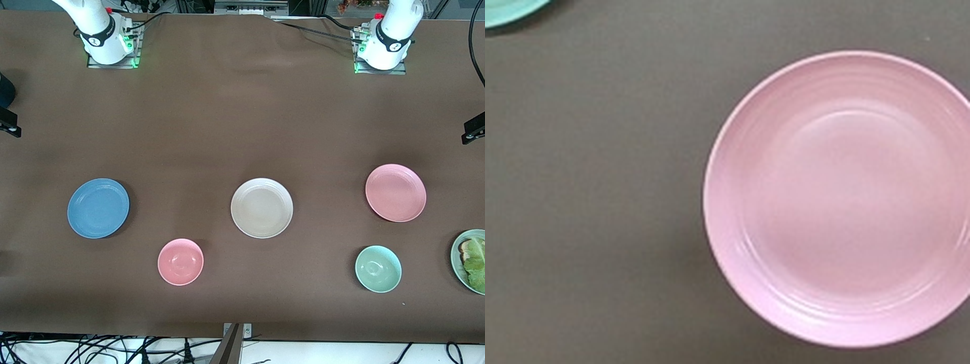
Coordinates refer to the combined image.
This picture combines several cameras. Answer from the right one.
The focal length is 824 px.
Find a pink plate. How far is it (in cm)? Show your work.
Location: (856, 202)
Endpoints: (854, 51), (854, 347)
Apparent span = 347 - 51 = 296 px
True span ≈ 19.7 cm
Depth = focal length · true span / apparent span = 824 · 19.7 / 296 = 54.8 cm
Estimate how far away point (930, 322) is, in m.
0.551
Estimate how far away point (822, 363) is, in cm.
58.1
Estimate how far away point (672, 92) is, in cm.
55.1
